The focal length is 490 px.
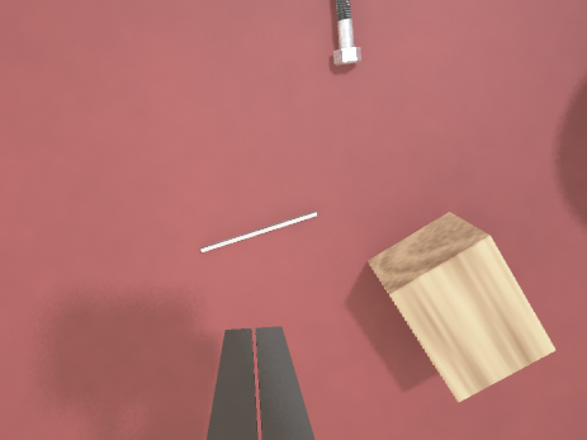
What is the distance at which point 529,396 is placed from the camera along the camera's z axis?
0.24 m

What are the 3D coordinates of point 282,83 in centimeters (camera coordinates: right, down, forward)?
(-0.5, -5.6, 20.1)

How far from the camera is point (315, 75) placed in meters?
0.20

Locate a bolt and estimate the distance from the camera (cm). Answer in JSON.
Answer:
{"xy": [345, 25], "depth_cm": 19.0}

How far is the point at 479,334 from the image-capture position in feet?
0.62

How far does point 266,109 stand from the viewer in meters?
0.20

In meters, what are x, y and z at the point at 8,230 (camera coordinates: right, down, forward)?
(-0.128, 0.005, 0.208)

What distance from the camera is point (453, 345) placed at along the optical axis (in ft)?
0.62

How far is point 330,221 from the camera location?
216mm

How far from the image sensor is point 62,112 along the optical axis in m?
0.20

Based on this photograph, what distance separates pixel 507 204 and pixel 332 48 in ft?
0.33

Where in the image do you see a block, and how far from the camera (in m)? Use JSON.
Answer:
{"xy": [462, 304], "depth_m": 0.185}

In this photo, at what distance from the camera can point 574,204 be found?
0.22 metres
